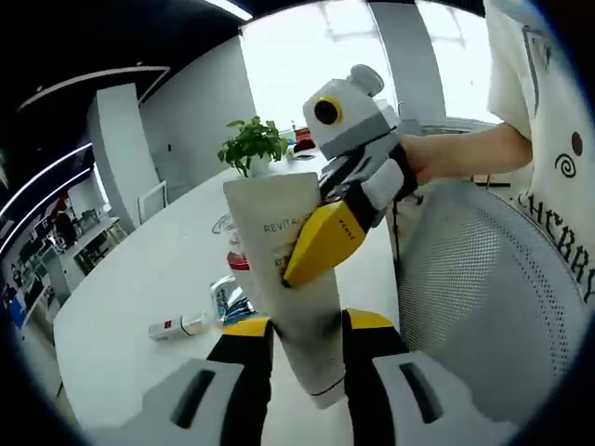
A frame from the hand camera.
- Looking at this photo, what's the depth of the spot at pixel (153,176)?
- That's 2.29 m.
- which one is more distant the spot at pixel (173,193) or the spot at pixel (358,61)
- I think the spot at pixel (173,193).
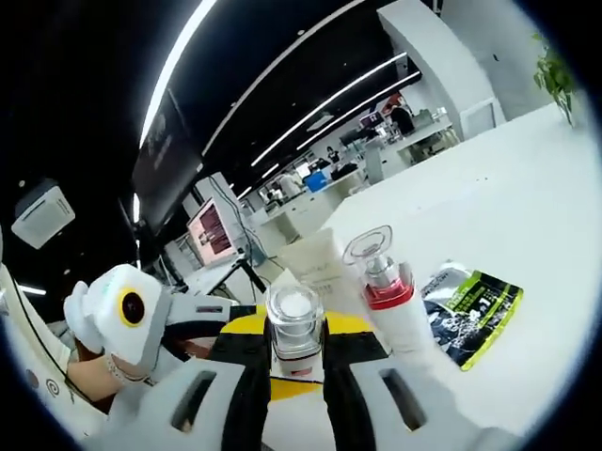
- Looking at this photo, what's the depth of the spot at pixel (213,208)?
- That's 0.68 m.
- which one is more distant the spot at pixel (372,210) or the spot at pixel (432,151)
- I think the spot at pixel (432,151).
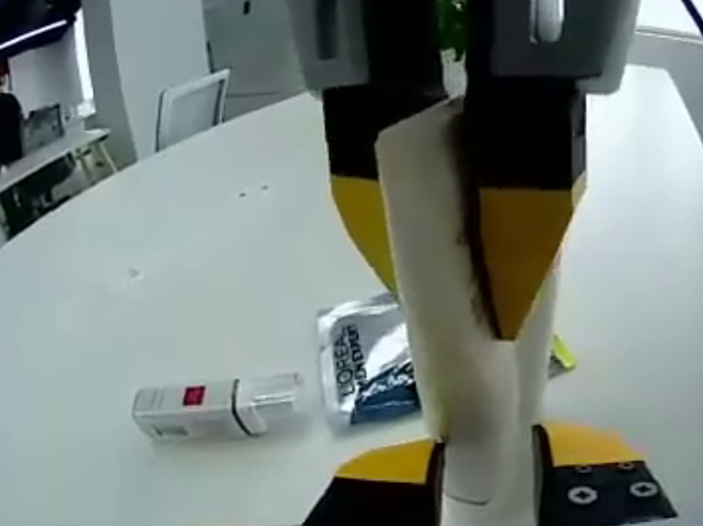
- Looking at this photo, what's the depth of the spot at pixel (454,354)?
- That's 0.11 m.
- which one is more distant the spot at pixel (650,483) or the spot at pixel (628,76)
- I think the spot at pixel (628,76).
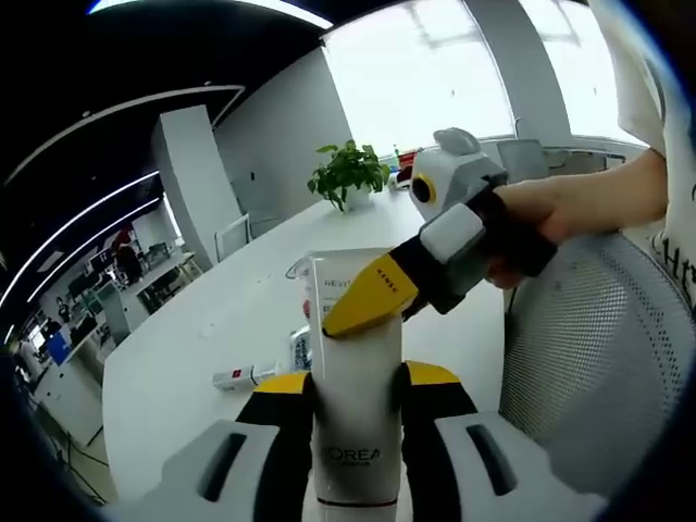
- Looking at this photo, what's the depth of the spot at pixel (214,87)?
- That's 2.02 m.
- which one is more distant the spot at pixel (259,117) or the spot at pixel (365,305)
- I think the spot at pixel (259,117).
